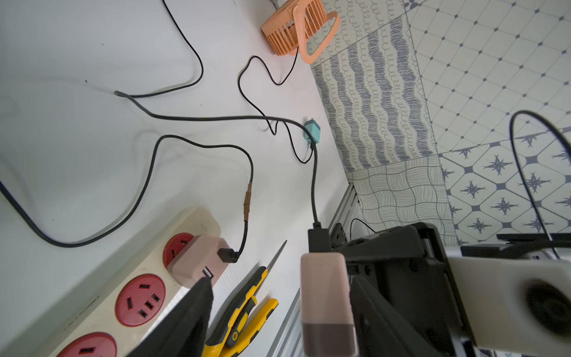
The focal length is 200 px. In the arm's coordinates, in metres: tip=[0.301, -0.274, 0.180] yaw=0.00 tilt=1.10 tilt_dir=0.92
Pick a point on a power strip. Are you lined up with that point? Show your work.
Power strip: at (143, 272)
Going straight down, the gripper lands at: (166, 267)
Offset right in the image ~ -0.014 m
Offset up in the image ~ -0.002 m
Image right, in the arm's axes = (cos(yaw), sin(yaw)) = (cos(0.00), sin(0.00)) = (1.000, 0.000)
Image up, in the arm's axes = (-sin(yaw), cos(yaw)) = (0.000, 1.000)
Move = offset right * image right + offset up * image up = -0.014 * (1.000, 0.000) + (-0.002) * (0.000, 1.000) = (-0.014, -0.002) m
Target = tip + move = (0.301, -0.274) + (-0.014, -0.002) = (0.287, -0.276) m
Length of the move = sqrt((-0.014)**2 + (-0.002)**2) = 0.014 m
Lined up (within 0.02 m)? 0.014 < 0.02, so yes
